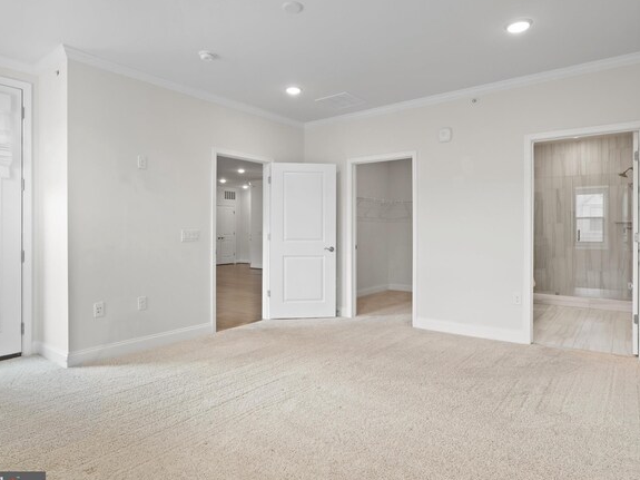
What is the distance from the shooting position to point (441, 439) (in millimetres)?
2275

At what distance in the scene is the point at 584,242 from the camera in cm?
662

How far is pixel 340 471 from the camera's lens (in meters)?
1.98

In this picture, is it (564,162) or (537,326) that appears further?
(564,162)

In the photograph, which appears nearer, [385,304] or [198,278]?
[198,278]

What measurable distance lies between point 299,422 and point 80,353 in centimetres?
216

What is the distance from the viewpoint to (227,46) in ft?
11.1

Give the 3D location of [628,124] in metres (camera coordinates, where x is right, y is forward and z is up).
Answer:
(2.65, 3.62, 1.00)

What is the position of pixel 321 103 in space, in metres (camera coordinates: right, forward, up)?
(0.01, 4.88, 1.60)

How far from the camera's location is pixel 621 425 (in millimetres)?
2443

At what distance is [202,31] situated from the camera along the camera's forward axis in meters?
3.12

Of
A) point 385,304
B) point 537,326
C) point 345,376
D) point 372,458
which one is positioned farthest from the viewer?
point 385,304

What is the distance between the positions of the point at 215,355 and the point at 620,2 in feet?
13.2

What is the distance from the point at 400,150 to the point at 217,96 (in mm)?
2180

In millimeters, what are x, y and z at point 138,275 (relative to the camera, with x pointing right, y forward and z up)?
(-1705, 3920, -333)

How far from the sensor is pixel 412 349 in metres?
3.96

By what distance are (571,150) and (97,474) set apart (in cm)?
731

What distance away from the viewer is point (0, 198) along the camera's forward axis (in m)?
3.56

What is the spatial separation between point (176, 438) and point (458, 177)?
3.67m

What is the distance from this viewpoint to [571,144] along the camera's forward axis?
663 cm

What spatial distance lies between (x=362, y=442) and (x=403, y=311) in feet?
11.9

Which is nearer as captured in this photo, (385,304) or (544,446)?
(544,446)

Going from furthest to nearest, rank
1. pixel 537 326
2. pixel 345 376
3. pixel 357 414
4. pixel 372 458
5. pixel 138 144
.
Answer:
pixel 537 326, pixel 138 144, pixel 345 376, pixel 357 414, pixel 372 458
